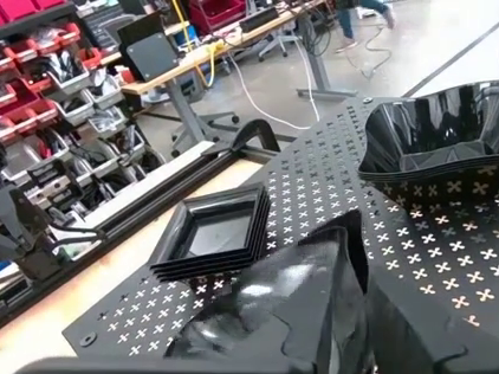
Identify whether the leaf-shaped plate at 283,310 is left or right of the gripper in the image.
Easy: left.
